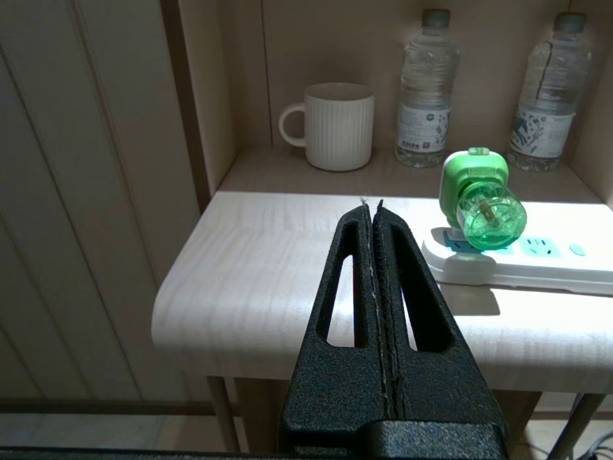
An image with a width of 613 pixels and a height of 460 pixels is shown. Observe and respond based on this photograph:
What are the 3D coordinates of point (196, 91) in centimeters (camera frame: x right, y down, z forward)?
(-11.1, -14.1, 43.3)

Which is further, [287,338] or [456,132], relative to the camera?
[456,132]

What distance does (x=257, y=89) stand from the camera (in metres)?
0.58

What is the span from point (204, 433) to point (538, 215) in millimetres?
943

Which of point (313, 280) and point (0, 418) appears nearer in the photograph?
point (313, 280)

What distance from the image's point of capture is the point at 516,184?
50.3cm

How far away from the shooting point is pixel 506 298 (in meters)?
0.34

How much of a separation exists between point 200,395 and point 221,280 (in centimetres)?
82.8

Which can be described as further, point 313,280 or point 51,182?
point 51,182

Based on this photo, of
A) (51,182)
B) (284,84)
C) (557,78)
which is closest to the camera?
(557,78)

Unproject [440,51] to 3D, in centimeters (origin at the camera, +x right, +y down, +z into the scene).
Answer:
(15.8, -21.0, 48.0)

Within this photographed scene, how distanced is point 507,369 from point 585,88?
395mm

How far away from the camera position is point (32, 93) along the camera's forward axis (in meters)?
0.67

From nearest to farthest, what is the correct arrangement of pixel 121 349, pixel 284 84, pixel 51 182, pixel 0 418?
1. pixel 284 84
2. pixel 51 182
3. pixel 121 349
4. pixel 0 418

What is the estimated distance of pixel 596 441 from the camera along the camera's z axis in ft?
3.02

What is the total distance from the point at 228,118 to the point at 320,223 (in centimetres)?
21.4

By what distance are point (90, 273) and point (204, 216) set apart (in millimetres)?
534

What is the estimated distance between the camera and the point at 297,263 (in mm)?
386

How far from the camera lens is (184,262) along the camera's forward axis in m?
0.39

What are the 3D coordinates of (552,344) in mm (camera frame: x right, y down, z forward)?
(194, 90, 312)

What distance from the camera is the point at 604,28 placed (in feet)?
1.54

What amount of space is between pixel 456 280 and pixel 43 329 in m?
0.99

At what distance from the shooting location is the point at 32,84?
2.157 ft
